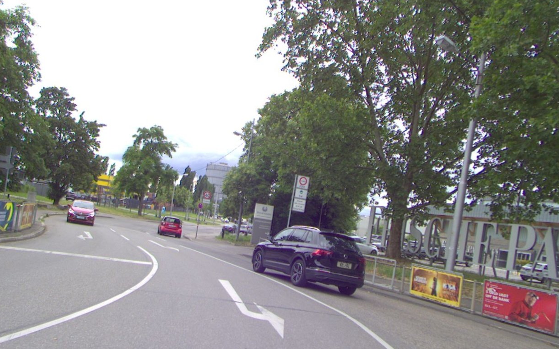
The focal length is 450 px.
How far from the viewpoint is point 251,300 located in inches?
334

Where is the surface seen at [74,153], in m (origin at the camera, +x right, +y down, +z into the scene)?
(-20.89, -2.15, 44.17)

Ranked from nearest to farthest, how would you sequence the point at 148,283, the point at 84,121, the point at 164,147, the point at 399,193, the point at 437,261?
1. the point at 148,283
2. the point at 399,193
3. the point at 437,261
4. the point at 84,121
5. the point at 164,147

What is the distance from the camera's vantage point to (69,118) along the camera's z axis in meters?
44.7

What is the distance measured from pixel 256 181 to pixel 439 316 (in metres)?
24.8

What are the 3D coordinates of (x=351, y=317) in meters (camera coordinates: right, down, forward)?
(1.38, 2.67, 8.70)

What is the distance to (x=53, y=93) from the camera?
4614 cm

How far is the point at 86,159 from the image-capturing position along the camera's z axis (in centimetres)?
4504

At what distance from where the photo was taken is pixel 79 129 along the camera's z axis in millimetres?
44236

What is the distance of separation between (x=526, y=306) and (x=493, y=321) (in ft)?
3.07

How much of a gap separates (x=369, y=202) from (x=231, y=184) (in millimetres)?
11137

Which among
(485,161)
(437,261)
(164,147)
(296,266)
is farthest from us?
(164,147)

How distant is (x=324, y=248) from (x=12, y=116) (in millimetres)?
34606

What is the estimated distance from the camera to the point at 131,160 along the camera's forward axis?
203 feet

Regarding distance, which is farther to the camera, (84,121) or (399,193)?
(84,121)

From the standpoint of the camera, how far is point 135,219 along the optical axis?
5822cm

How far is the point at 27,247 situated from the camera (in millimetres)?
11823

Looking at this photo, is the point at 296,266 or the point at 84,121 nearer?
the point at 296,266

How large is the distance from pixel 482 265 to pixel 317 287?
11.9 meters

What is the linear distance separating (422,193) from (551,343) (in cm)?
1680

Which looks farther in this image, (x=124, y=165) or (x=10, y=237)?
(x=124, y=165)

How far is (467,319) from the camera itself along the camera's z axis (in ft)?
39.5

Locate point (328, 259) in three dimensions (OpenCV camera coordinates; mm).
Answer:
(1243, 2093, 11573)
